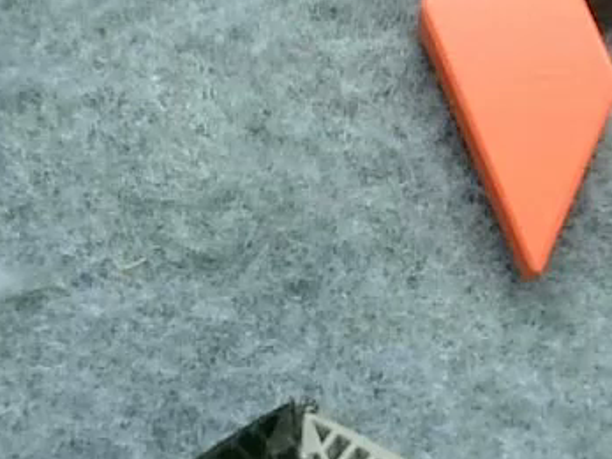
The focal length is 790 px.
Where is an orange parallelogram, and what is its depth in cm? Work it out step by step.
Location: (521, 64)
Opposite edges: (444, 95), (611, 55)
Size in the image = √((611 − 444)² + (95 − 55)²) = 172 px
True size ≈ 2.7 cm
Distance from the camera = focal length × true size / size in the image = 790 × 2.7 / 172 = 12.4 cm
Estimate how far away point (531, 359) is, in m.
0.132
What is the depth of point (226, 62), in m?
0.140
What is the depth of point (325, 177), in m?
0.137
